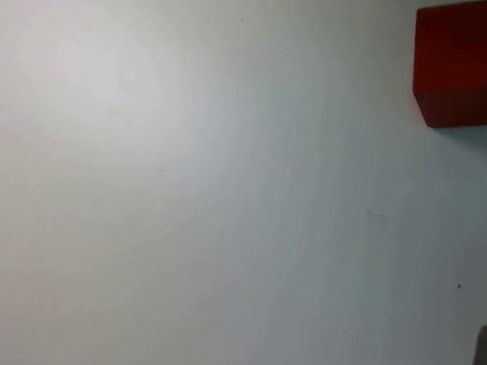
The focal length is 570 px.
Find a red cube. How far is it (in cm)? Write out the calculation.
Pixel: (465, 40)
Opposite edges: (461, 3), (468, 125)
Apparent size = √((468 − 461)² + (125 − 3)²) = 122 px
Actual size ≈ 6.6 cm
Distance = focal length × actual size / apparent size = 570 × 6.6 / 122 = 30.8 cm
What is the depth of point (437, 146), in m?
0.333
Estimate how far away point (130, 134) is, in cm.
42.5
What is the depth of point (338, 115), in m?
0.364
